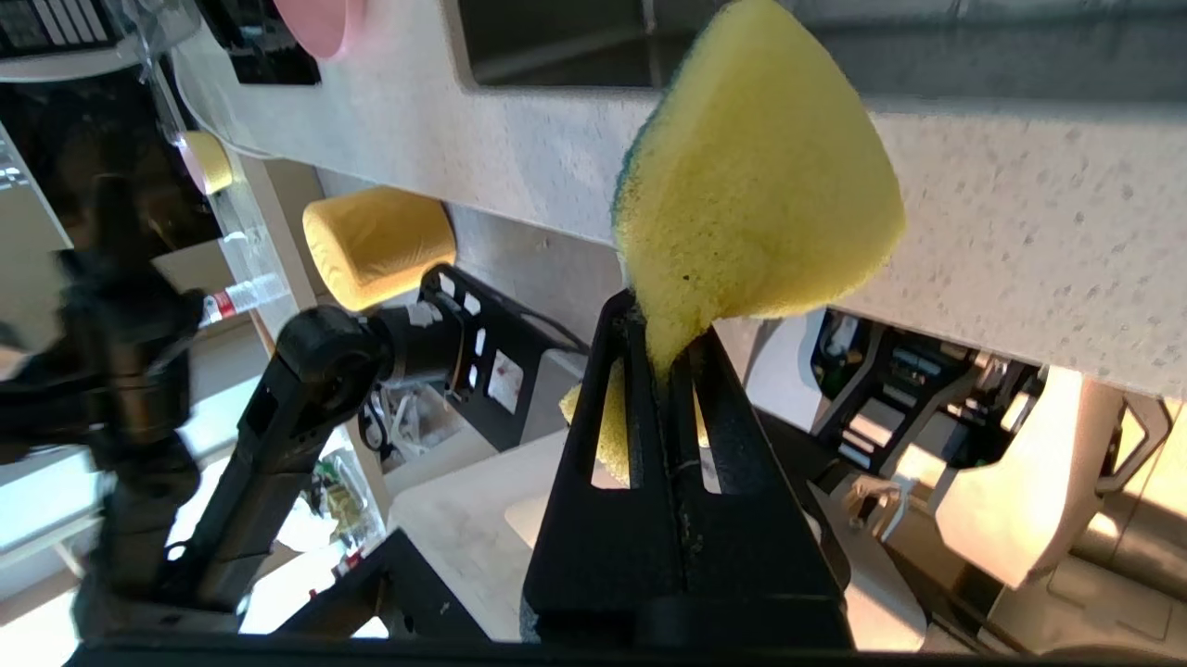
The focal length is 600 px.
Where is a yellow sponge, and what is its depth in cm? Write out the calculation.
Position in the image: (376, 230)
Endpoints: (315, 264), (444, 213)
Apparent size = √((444 − 315)² + (264 − 213)²) = 139 px
Physical size ≈ 51.8 cm
Depth = focal length × physical size / apparent size = 600 × 51.8 / 139 = 223.6 cm
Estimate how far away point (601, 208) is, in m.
0.408
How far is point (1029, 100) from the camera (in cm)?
22.5
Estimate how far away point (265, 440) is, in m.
0.500
